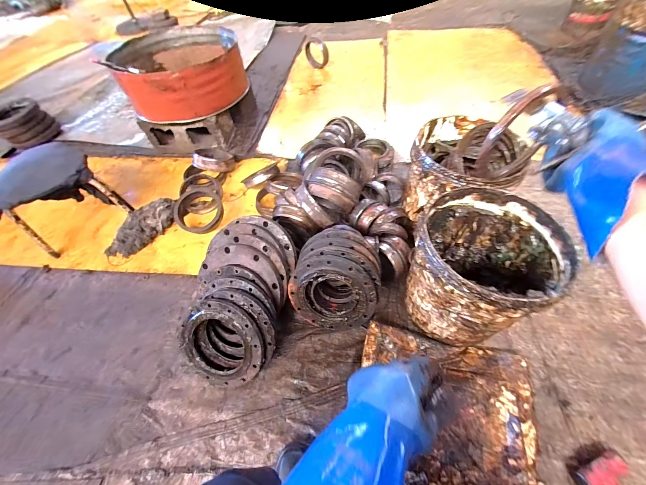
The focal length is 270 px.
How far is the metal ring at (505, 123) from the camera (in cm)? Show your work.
Edge pixels: (556, 83), (481, 177)
Physical size ≈ 22.2 cm
Size in pixels = sqrt((556 - 481)^2 + (177 - 83)^2) = 120 px
Depth = focal length * physical size / size in pixels = 270 * 22.2 / 120 = 50.0 cm
